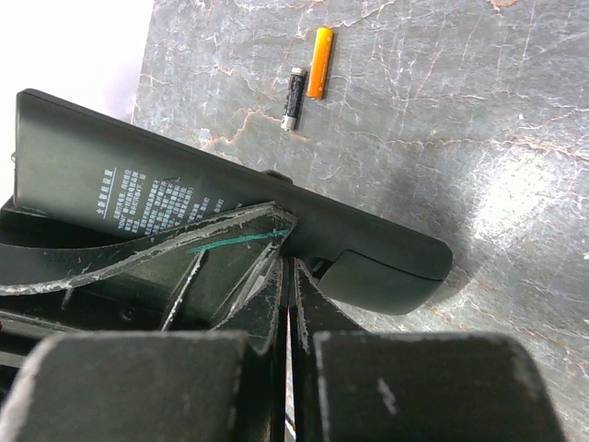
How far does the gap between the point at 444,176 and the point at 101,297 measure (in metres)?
0.167

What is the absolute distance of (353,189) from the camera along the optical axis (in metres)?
0.223

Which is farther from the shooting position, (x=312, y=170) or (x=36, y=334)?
(x=312, y=170)

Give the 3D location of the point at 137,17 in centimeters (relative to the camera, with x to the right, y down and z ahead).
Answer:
(-21.6, -28.3, 49.4)

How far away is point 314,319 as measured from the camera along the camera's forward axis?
84 millimetres

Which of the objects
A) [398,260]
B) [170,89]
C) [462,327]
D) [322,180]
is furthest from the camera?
[170,89]

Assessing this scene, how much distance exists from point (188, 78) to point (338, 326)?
0.373 metres

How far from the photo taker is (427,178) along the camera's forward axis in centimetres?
18.6

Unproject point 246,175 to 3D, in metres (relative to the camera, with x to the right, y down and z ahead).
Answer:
(-0.017, -0.017, 0.133)

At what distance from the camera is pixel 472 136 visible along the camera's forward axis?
0.555 ft

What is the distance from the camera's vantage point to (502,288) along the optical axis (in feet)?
0.528

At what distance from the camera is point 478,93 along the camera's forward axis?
0.167 meters

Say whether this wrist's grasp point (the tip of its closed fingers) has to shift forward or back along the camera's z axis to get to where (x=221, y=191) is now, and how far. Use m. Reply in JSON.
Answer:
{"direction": "back", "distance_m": 0.020}

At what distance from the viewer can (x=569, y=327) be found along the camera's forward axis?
143 millimetres

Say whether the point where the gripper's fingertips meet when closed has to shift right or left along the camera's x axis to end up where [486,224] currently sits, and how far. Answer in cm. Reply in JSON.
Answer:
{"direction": "right", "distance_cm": 9.2}

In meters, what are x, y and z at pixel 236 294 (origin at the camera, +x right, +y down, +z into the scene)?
(-0.023, 0.030, 0.150)

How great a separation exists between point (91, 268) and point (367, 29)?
0.194 m

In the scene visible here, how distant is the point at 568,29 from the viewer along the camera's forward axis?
5.55 inches

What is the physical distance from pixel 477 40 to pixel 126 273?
0.612 ft

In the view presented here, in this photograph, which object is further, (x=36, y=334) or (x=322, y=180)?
(x=322, y=180)

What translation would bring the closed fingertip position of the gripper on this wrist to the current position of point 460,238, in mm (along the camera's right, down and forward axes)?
(84, -10, 25)

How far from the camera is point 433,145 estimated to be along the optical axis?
0.184 m

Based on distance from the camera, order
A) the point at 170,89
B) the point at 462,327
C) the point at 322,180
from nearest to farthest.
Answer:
the point at 462,327 → the point at 322,180 → the point at 170,89

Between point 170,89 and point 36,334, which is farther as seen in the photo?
point 170,89

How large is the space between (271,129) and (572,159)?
195 mm

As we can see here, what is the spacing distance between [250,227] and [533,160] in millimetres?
122

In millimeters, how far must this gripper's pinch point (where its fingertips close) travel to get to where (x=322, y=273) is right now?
16
